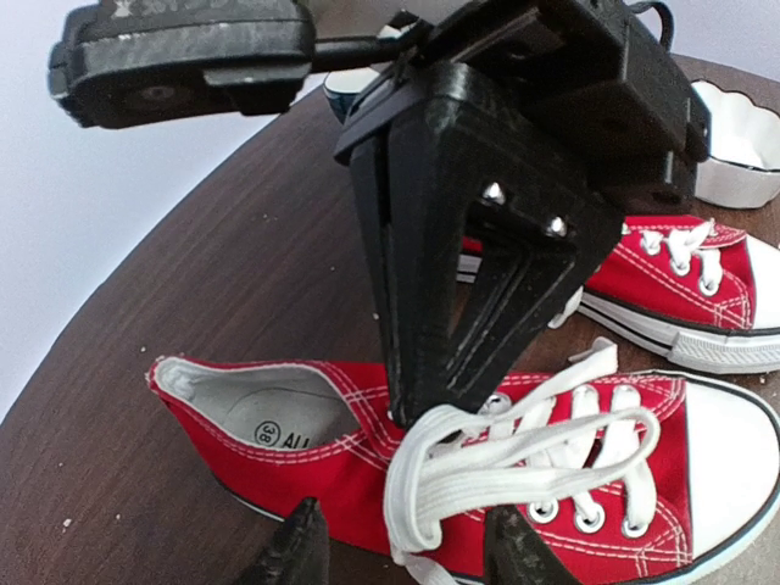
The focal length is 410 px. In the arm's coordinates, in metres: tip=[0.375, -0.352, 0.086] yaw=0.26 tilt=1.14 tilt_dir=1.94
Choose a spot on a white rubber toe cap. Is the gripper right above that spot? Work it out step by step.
White rubber toe cap: at (733, 433)
Going straight down, the gripper lands at: (405, 517)
Offset right in the image ~ 0.111 m
Offset up in the image ~ 0.016 m
Image right, in the arm's axes = (cos(yaw), sin(yaw)) = (cos(0.26), sin(0.26)) = (0.966, 0.257)
Image up, in the arm's axes = (-sin(yaw), cos(yaw)) = (-0.257, 0.966)
Move = offset right * image right + offset up * image up = 0.111 * (0.966, 0.257) + 0.016 * (-0.257, 0.966) = (0.103, 0.044) m
Goal = tip + move = (0.375, -0.352) + (0.103, 0.044) = (0.478, -0.308) m
Distance to move = sqrt(0.103**2 + 0.044**2) = 0.112 m
Lined up (within 0.02 m)? 0.112 >= 0.02, so no
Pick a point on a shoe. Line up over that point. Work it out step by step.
Shoe: at (656, 499)
Going straight down, the gripper lands at: (405, 517)
Offset right in the image ~ 0.075 m
Offset up in the image ~ 0.001 m
Image right, in the arm's axes = (cos(yaw), sin(yaw)) = (cos(0.26), sin(0.26)) = (0.966, 0.257)
Image up, in the arm's axes = (-sin(yaw), cos(yaw)) = (-0.257, 0.966)
Move = offset right * image right + offset up * image up = 0.075 * (0.966, 0.257) + 0.001 * (-0.257, 0.966) = (0.072, 0.020) m
Goal = tip + move = (0.375, -0.352) + (0.072, 0.020) = (0.447, -0.332) m
Distance to move = sqrt(0.072**2 + 0.020**2) = 0.075 m
Already lined up (within 0.02 m)? 0.075 >= 0.02, so no
